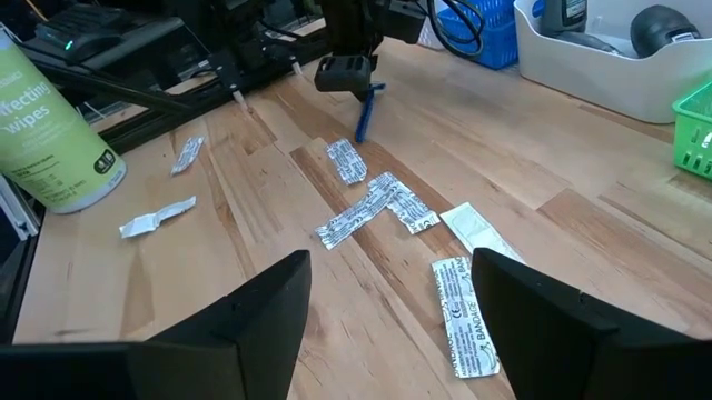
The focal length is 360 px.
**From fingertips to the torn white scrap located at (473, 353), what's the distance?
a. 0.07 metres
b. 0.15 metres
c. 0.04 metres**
b

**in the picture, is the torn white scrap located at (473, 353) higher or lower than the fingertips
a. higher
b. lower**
b

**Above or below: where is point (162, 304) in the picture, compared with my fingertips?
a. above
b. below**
b

